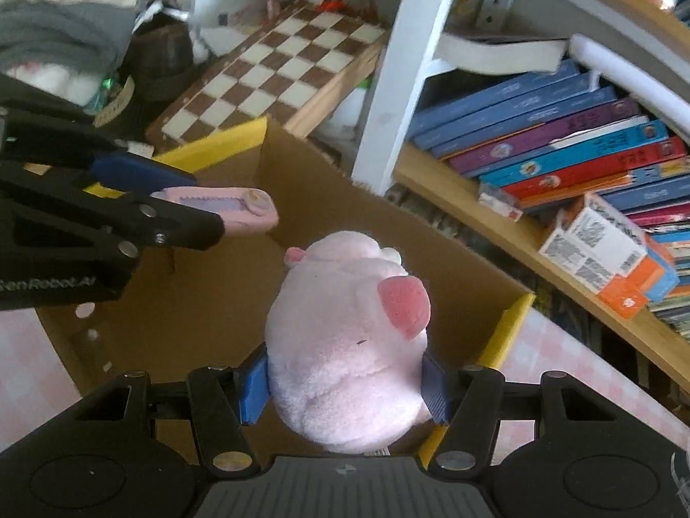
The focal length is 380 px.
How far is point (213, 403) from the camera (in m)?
0.076
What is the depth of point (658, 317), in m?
0.361
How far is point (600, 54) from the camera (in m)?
0.211
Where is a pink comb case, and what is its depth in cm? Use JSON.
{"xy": [224, 211], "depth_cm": 18.1}
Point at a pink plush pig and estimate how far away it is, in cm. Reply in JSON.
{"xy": [351, 339], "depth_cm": 10.9}
